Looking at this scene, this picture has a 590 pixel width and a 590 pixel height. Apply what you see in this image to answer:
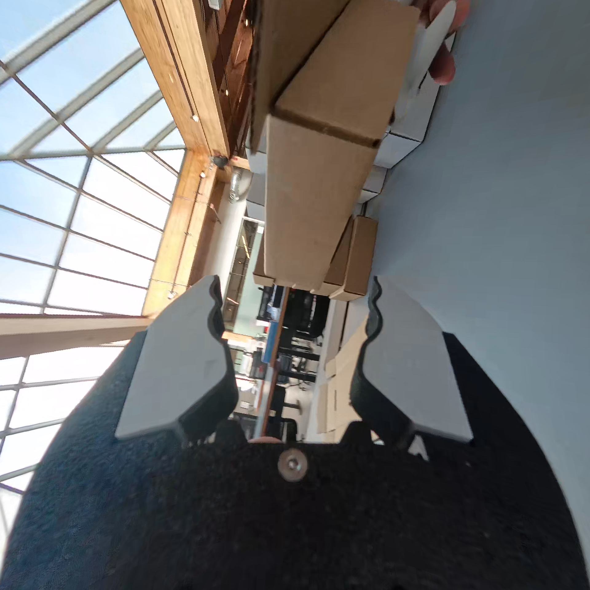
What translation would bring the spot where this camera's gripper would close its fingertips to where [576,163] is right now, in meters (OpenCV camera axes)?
(0.176, -0.071, 0.011)

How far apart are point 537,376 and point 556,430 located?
0.03 metres

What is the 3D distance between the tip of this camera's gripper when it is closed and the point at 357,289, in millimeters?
332

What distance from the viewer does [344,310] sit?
562mm

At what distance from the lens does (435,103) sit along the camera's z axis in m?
0.36

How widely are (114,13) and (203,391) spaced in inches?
259.58

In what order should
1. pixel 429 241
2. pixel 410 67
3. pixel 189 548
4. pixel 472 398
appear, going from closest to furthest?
pixel 189 548 → pixel 472 398 → pixel 410 67 → pixel 429 241

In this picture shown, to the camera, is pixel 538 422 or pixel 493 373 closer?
pixel 538 422

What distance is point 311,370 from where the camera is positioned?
4.06m

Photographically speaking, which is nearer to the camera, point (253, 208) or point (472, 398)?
point (472, 398)

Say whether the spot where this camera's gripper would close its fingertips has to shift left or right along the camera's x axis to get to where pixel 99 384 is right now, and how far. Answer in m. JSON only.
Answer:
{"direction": "left", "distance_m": 0.054}

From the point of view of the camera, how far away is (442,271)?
0.26m

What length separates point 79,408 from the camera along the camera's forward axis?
0.206 ft

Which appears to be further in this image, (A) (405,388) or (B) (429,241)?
(B) (429,241)

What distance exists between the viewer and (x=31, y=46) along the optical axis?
344.5cm

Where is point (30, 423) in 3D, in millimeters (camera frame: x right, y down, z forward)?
(-5010, 2445, 4696)

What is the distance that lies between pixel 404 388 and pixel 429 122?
0.44m

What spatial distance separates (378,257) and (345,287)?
7.8 centimetres

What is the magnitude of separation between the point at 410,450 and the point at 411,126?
43.3cm

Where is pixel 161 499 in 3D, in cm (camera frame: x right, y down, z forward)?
(-2.4, 3.7, 4.4)

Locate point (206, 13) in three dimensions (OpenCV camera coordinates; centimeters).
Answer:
(-151.6, -485.6, 426.4)

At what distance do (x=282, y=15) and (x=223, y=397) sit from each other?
0.11 metres

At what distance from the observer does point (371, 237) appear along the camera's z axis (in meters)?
0.47

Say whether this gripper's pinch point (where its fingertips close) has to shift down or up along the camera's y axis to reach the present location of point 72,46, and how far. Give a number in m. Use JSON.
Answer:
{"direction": "up", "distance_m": 3.795}

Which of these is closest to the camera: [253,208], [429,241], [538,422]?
[538,422]

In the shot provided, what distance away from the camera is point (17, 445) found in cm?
446.7

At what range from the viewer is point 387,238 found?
0.42 m
